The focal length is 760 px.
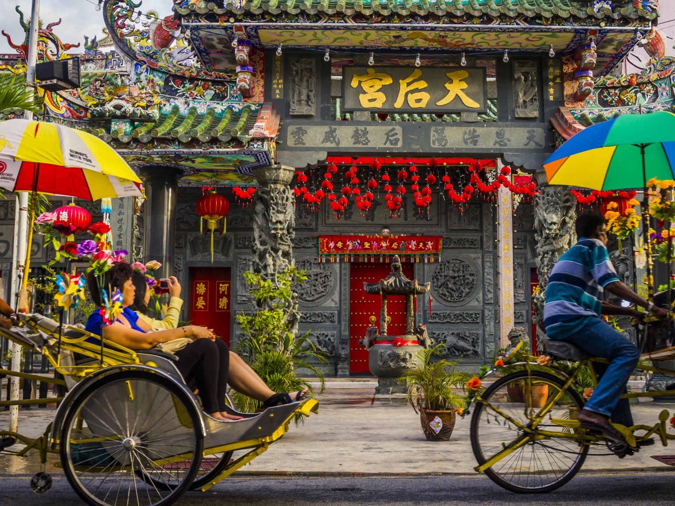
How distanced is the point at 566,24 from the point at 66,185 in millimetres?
7403

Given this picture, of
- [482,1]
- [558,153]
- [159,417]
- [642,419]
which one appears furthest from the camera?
[482,1]

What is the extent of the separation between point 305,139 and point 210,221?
3950 mm

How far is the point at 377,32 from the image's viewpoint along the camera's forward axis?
10.8m

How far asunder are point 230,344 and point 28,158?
34.7 feet

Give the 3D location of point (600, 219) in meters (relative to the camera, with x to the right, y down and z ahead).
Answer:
(1.70, -0.21, 4.79)

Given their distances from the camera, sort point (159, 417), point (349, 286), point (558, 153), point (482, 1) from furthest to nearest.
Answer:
1. point (349, 286)
2. point (482, 1)
3. point (558, 153)
4. point (159, 417)

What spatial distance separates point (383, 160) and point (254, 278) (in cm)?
572

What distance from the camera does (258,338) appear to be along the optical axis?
8.33m

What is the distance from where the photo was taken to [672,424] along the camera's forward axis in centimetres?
478

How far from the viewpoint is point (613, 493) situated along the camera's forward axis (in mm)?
4643

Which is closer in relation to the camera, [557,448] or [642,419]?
[557,448]

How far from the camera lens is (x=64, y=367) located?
4.50 meters

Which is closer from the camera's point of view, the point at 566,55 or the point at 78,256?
the point at 78,256

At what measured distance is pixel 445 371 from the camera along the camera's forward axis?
322 inches

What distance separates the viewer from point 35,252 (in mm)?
15554

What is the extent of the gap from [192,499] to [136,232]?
295 inches

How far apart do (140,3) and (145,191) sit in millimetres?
2817

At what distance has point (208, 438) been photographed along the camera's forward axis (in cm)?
429

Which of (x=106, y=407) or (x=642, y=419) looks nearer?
(x=106, y=407)

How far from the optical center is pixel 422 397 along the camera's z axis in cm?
727

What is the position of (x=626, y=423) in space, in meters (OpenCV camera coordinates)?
(1.76, 1.04, 4.55)

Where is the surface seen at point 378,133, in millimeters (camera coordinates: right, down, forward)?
(607, -1775, 11173)
